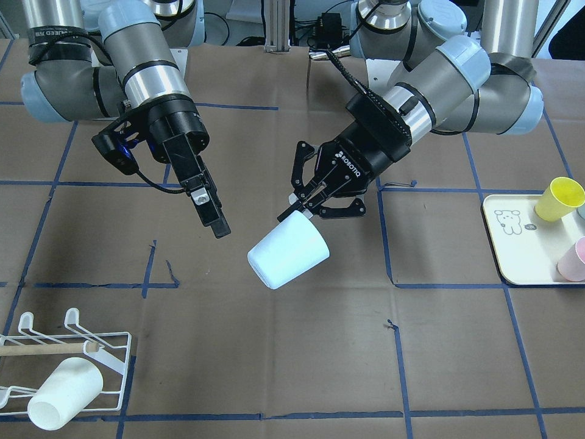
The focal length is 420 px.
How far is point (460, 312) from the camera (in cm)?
84.1
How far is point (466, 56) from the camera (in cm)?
52.6
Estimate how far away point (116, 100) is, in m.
0.63
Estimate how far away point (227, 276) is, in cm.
86.3
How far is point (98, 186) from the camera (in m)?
0.95
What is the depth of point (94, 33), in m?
0.92
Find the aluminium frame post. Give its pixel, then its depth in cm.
(276, 12), 109.2 cm
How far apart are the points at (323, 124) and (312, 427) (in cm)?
69.9
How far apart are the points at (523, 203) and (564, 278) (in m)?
0.19
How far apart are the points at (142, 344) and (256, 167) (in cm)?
45.2
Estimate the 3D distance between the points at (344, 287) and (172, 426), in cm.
39.7
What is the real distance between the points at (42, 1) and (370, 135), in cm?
48.8
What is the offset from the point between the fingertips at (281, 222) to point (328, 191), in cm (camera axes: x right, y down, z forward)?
6.0, -3.9, -1.6
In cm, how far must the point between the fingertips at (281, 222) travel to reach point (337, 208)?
7.5
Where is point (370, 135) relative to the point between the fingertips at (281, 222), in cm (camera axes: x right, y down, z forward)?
11.1, -10.7, -3.1
